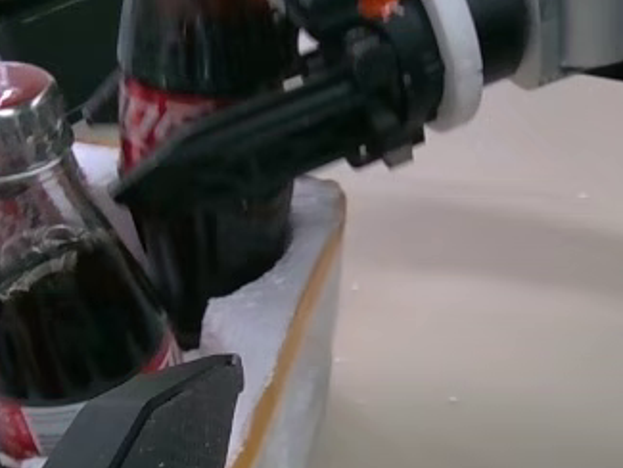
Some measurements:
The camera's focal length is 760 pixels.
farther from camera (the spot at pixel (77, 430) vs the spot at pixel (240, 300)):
the spot at pixel (240, 300)
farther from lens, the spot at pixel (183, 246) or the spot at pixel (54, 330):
the spot at pixel (183, 246)
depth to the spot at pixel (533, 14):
25 cm
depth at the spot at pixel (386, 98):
23 cm
